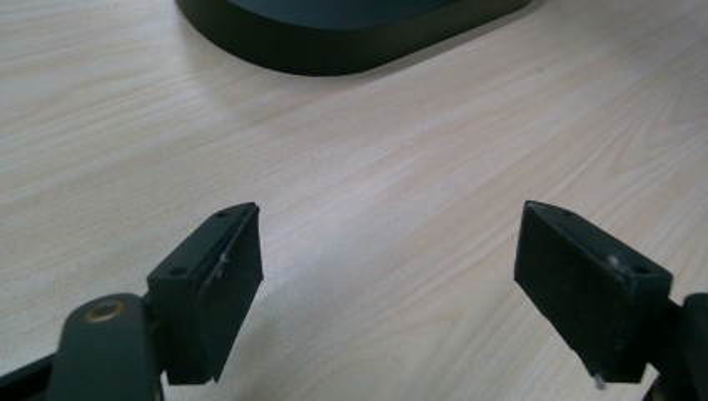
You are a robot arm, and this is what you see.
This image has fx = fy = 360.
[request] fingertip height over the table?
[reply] The drop is 0.040 meters.
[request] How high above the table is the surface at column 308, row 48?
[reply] Its height is 0.018 meters.
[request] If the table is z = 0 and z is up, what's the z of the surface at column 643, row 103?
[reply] It's 0.000 meters up.
